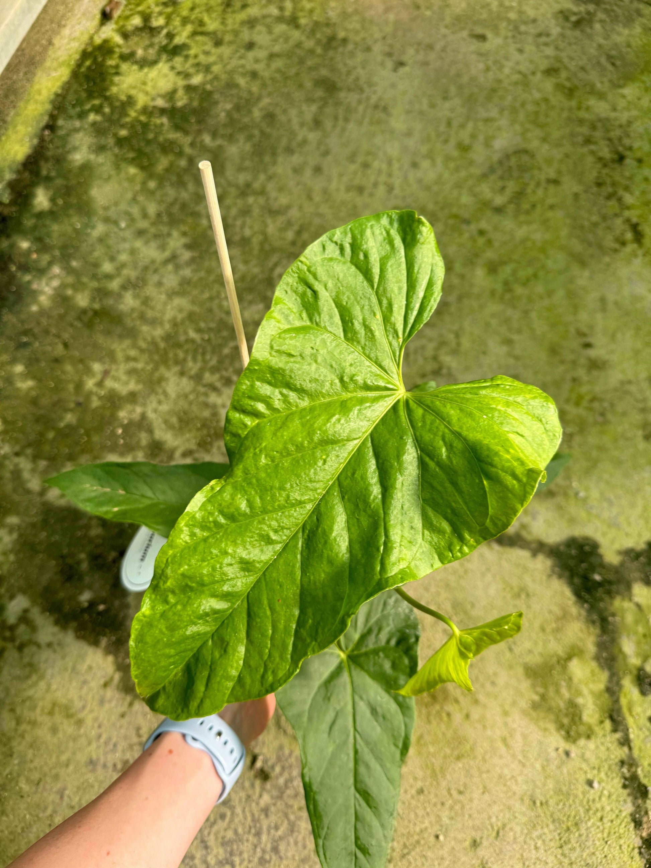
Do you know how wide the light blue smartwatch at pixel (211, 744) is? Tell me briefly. 2.5 cm or so.
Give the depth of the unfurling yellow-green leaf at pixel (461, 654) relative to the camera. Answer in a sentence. I'd say 46.5 cm.
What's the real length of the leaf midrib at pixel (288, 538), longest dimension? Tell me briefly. 20.5 cm or so.
